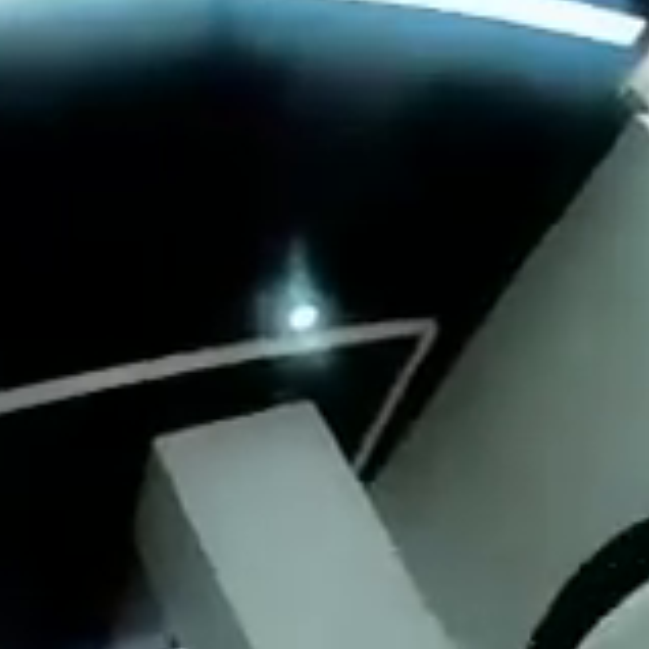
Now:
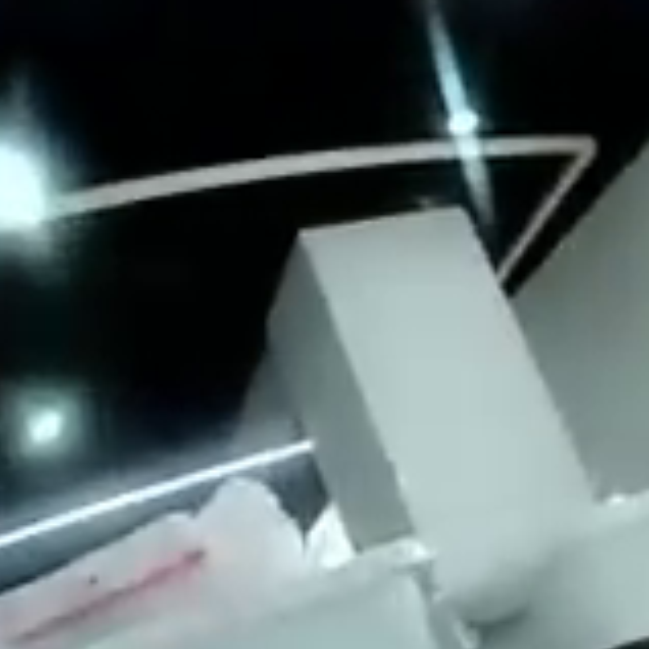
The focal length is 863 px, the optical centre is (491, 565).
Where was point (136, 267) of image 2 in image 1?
[2, 481]
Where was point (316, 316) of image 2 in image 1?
[176, 522]
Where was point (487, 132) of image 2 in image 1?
[330, 323]
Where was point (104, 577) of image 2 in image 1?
out of view
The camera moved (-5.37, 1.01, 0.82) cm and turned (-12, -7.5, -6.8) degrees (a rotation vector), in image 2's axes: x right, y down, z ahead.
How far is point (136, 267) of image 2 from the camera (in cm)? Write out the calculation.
Match in image 1: (2, 481)
Lens distortion: too large to triangulate
Estimated depth ≈ 323.3 cm
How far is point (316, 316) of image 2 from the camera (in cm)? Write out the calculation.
Match in image 1: (176, 522)
Lens distortion: too large to triangulate
Estimated depth ≈ 307.1 cm
